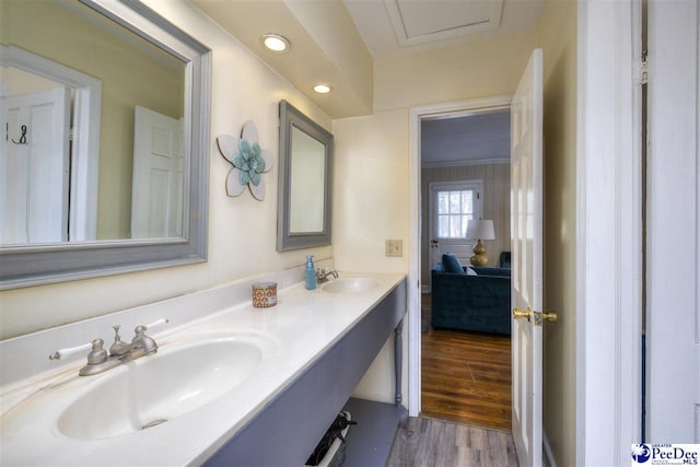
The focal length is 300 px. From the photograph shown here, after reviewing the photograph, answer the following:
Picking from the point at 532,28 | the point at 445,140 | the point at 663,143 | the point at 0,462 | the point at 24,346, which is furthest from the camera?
the point at 445,140

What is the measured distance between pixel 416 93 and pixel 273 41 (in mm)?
1071

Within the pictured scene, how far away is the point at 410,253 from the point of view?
6.53ft

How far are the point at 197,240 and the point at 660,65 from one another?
150 centimetres

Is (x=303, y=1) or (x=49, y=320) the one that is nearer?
(x=49, y=320)

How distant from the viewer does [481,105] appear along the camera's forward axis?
6.07 ft

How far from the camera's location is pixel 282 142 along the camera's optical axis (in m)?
1.52

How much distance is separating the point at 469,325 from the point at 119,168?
3.52 m

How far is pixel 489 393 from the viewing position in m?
2.22

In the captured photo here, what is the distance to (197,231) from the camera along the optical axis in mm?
1061

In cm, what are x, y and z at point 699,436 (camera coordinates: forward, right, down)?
(82, 95, 55)

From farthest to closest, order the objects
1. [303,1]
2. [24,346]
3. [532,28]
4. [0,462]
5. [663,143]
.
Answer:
[532,28], [303,1], [663,143], [24,346], [0,462]

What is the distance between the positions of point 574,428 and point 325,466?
102 centimetres

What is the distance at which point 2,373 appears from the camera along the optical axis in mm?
584

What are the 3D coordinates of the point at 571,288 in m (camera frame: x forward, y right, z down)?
(1.13, 0.84, 0.21)

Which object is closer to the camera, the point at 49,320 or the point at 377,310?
the point at 49,320

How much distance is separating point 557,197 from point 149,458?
1.59 m

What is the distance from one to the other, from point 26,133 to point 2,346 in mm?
438

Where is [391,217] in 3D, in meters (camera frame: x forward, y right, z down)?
(2.04, 0.28, -0.11)

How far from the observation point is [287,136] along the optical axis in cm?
155

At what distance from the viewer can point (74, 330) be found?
2.31 ft

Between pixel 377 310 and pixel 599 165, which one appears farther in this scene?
pixel 377 310

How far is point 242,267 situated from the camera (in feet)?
4.23
